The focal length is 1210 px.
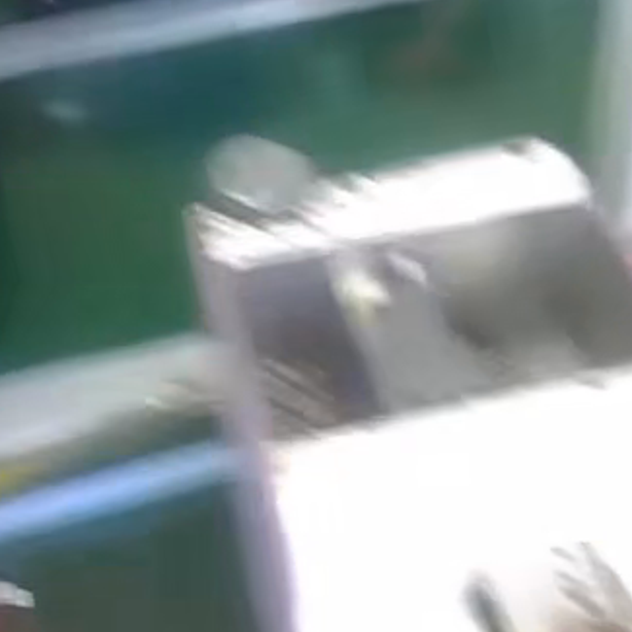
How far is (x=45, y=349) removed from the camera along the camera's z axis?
90.9 centimetres

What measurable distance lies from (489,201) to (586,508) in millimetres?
103

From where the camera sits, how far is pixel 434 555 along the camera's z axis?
1.069ft

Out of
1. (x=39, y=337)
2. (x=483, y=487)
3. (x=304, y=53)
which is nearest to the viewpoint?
(x=483, y=487)

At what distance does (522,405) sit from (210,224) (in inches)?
4.49

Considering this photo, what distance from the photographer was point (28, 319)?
0.89 meters

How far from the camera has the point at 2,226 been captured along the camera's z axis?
854 mm

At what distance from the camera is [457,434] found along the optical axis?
325mm

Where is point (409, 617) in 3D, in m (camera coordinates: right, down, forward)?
(0.024, 0.079, 0.322)

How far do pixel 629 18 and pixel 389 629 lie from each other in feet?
0.91

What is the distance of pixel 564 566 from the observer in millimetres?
327

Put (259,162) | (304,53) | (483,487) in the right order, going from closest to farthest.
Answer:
(483,487) < (259,162) < (304,53)

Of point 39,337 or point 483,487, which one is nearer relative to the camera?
point 483,487

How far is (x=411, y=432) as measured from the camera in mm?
323

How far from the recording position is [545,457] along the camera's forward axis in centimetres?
32.9

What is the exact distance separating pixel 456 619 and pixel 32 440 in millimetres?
240

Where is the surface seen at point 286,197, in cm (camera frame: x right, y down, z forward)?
(-0.9, -3.8, 38.4)

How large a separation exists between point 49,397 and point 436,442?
23.7cm

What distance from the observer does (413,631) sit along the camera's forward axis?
1.055 ft

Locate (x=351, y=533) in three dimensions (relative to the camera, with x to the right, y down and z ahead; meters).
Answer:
(0.009, 0.057, 0.319)
